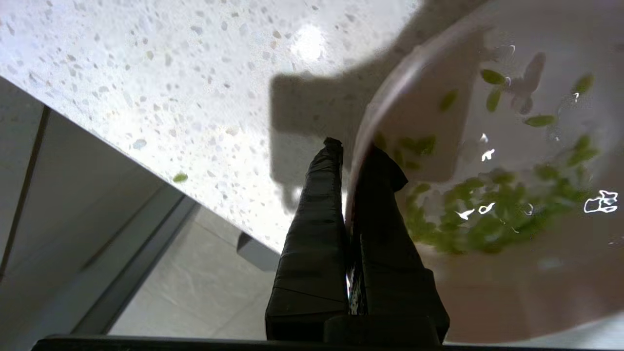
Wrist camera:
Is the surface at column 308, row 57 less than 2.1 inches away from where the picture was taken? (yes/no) no
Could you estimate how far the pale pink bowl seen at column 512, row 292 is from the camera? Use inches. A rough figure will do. 6
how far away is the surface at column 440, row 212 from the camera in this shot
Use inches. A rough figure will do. 6
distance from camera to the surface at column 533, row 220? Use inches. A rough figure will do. 6
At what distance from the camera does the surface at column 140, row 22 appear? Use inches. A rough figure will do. 5
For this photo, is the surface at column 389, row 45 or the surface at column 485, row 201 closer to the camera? surface at column 389, row 45
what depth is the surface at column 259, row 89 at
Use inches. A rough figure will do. 5
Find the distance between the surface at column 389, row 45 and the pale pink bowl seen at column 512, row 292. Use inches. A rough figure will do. 5
